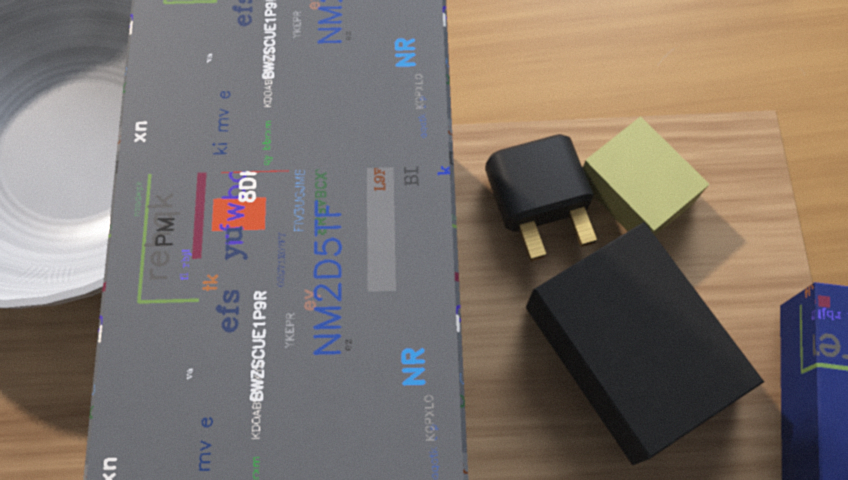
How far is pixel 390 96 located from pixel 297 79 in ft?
0.056

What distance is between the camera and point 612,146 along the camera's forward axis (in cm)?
35.4

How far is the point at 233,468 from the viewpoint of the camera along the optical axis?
0.428 ft

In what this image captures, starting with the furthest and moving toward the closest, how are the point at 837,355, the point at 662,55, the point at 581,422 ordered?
the point at 662,55
the point at 581,422
the point at 837,355

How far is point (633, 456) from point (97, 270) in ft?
0.728

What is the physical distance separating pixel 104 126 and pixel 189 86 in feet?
0.801

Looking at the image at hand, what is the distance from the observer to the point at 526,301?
35.2 centimetres

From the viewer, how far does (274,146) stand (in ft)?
0.488

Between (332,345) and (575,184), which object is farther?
(575,184)

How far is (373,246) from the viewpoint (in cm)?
14.3

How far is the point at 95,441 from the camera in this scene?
0.132 m

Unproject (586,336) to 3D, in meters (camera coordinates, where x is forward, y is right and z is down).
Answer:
(0.318, 0.061, 0.036)

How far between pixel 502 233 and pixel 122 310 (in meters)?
0.239

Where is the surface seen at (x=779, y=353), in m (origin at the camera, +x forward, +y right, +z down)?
(0.345, 0.144, 0.046)

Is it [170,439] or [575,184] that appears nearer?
[170,439]

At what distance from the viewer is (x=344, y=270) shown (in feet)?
0.463

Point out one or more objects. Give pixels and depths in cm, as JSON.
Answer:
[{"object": "block", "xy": [642, 178], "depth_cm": 34.9}, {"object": "box", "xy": [641, 343], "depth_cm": 31.7}]

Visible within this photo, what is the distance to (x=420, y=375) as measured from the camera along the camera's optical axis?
5.32 inches
